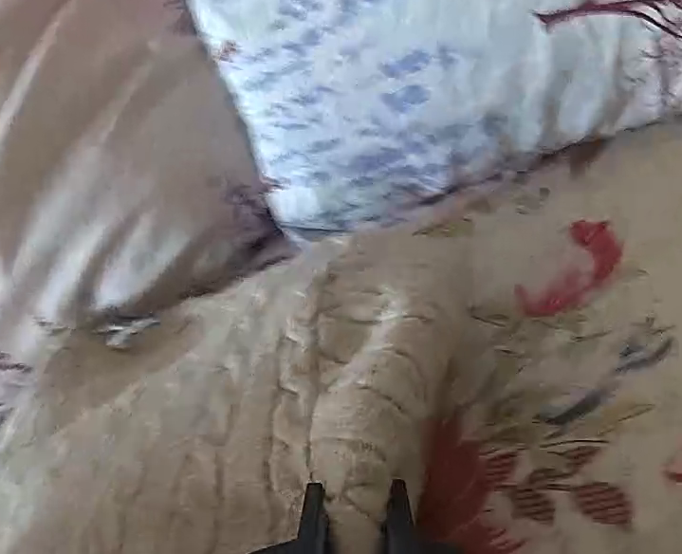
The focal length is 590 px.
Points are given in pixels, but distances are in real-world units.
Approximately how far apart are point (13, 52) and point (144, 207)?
113 mm

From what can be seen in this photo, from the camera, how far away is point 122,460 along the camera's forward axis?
166 millimetres

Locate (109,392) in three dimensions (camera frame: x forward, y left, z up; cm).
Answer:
(22.7, 9.7, -4.6)

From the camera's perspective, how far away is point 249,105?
0.249 metres

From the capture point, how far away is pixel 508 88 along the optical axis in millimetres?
194

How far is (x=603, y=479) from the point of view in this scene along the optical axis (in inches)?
5.26

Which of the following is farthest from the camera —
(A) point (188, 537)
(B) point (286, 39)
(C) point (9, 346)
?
(C) point (9, 346)

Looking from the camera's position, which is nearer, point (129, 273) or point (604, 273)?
point (604, 273)

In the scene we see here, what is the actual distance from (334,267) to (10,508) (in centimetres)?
15.9

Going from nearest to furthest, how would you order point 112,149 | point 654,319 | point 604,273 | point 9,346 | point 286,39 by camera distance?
1. point 654,319
2. point 604,273
3. point 286,39
4. point 112,149
5. point 9,346

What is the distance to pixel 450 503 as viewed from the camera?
6.16 inches

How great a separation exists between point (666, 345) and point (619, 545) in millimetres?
60

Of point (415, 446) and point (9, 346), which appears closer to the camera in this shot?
point (415, 446)

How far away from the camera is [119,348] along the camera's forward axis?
29.3cm

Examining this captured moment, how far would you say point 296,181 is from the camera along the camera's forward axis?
0.256 m

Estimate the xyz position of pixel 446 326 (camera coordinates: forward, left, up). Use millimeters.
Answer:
(159, -29, -14)

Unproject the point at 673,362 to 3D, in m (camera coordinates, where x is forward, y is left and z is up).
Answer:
(0.143, -0.093, -0.022)

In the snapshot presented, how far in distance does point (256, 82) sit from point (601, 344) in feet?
0.560

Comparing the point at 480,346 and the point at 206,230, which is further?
the point at 206,230

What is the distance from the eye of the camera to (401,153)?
8.82 inches

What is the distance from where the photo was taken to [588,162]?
218 mm

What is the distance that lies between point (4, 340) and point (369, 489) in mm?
310

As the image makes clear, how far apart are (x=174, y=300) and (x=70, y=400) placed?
0.096 meters
